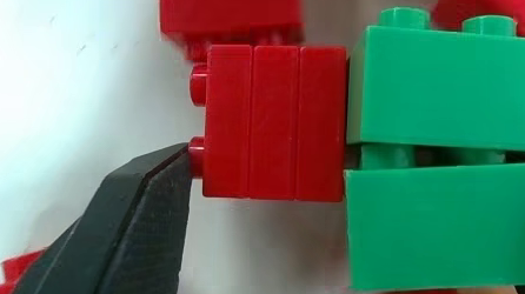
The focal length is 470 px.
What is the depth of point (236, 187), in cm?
9.0
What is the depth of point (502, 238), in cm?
7.7
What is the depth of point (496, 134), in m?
0.079
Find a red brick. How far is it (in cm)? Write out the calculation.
Pixel: (272, 124)
Edge pixels: (271, 198), (276, 46)
Apparent size = sqrt((276 - 271)^2 + (198 - 46)^2) = 152 px
Actual size: about 3.0 cm
Distance = focal length * actual size / apparent size = 470 * 3.0 / 152 = 9.3 cm
